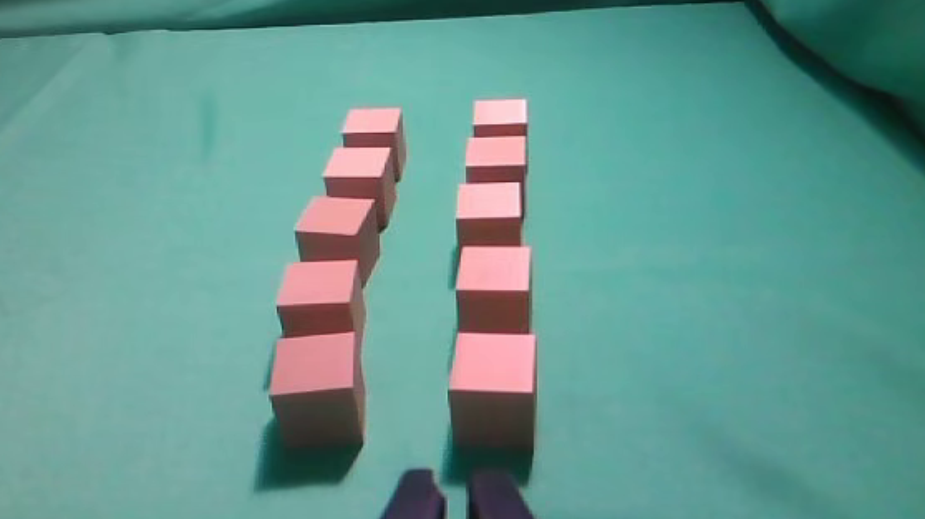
Across the image, toward the reddish-pink cube at (x=337, y=227), which way does the block at (x=494, y=365) need to go? Left or right? Left.
Is the block at (x=494, y=365) skinnier than 7 centimeters? Yes.
Regarding the picture, is the block at (x=494, y=365) down or up from the reddish-pink cube at (x=337, y=227)? Down.
